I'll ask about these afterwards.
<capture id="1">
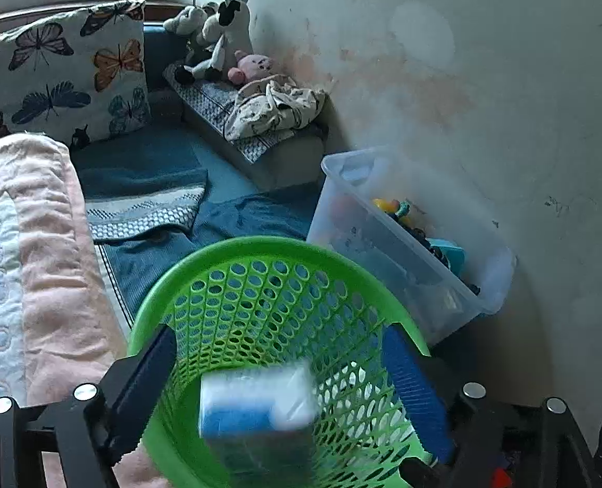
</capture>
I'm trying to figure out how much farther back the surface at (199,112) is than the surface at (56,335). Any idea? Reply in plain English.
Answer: The surface at (199,112) is more remote from the camera than the surface at (56,335) by 81.7cm.
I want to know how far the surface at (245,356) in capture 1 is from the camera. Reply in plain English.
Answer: Along the camera's viewing axis, the surface at (245,356) in capture 1 is 43.6cm out.
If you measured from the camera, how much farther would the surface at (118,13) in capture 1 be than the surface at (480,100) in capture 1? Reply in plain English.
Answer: The additional distance from the camera to the surface at (118,13) in capture 1, beyond the surface at (480,100) in capture 1, is 9.8cm.
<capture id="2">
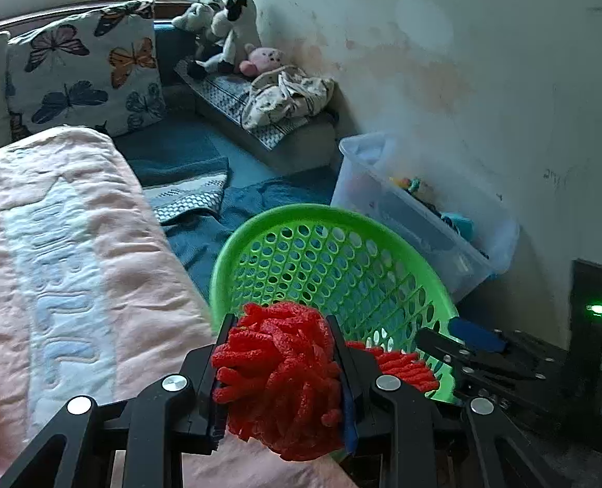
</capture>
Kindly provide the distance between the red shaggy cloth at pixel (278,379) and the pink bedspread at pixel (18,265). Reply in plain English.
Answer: Taking depth into account, the red shaggy cloth at pixel (278,379) and the pink bedspread at pixel (18,265) are 29.1cm apart.
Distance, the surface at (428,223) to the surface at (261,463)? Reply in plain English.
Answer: A string stretched from the surface at (428,223) to the surface at (261,463) would measure 53.5cm.
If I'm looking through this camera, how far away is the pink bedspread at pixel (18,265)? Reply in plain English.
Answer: In camera coordinates, the pink bedspread at pixel (18,265) has a depth of 21.2cm.
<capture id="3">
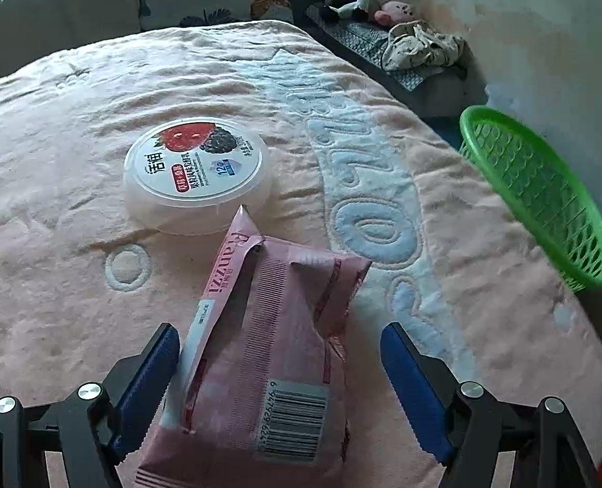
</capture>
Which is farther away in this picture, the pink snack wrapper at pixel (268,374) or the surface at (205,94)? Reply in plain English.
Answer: Given the pink snack wrapper at pixel (268,374) and the surface at (205,94), the farther one from the lens is the surface at (205,94).
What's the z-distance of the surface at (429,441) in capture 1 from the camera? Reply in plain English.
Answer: The surface at (429,441) in capture 1 is at a depth of 7.6cm.
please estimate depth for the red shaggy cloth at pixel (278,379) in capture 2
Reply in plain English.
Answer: Relative to the camera, the red shaggy cloth at pixel (278,379) in capture 2 sits at a depth of 7.7cm.
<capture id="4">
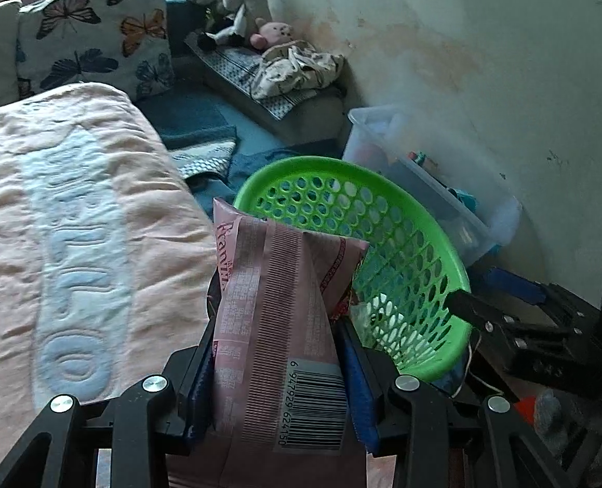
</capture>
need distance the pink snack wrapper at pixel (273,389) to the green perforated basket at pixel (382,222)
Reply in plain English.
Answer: From the pink snack wrapper at pixel (273,389) to the green perforated basket at pixel (382,222) it is 36.3cm.
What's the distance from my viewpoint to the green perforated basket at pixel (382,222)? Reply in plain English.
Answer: The image puts the green perforated basket at pixel (382,222) at a depth of 42.3cm.
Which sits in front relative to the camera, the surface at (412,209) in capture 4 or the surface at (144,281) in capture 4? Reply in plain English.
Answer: The surface at (412,209) in capture 4 and the surface at (144,281) in capture 4 differ in depth, and the closer of them is the surface at (144,281) in capture 4.
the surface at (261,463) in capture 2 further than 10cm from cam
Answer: Yes
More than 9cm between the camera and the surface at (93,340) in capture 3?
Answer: Yes
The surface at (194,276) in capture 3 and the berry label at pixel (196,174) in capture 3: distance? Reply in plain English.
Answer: The distance of the surface at (194,276) in capture 3 from the berry label at pixel (196,174) in capture 3 is about 5.7cm.
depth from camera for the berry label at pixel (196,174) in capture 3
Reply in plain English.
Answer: The camera depth at the berry label at pixel (196,174) in capture 3 is 16.8cm.
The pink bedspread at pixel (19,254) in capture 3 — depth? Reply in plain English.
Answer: The depth of the pink bedspread at pixel (19,254) in capture 3 is 13.2cm.
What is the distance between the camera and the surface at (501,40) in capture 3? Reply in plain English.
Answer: The image puts the surface at (501,40) in capture 3 at a depth of 72.9cm.
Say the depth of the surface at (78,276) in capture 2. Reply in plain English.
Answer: The estimated depth of the surface at (78,276) in capture 2 from the camera is 23.1cm.
